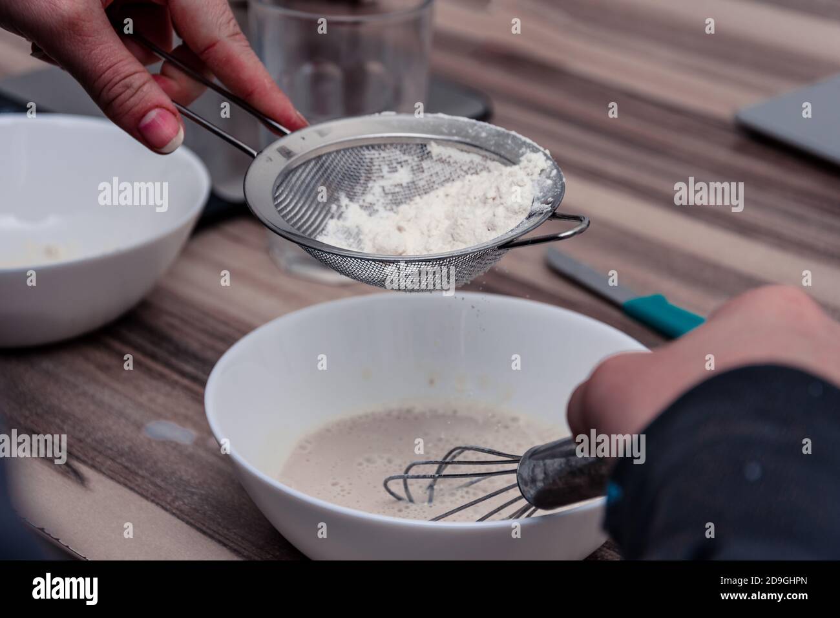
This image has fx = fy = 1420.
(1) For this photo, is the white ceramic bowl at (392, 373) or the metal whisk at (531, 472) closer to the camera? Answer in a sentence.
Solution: The metal whisk sits closer.
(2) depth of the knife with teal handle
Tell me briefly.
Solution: Depth: 28.2 inches.
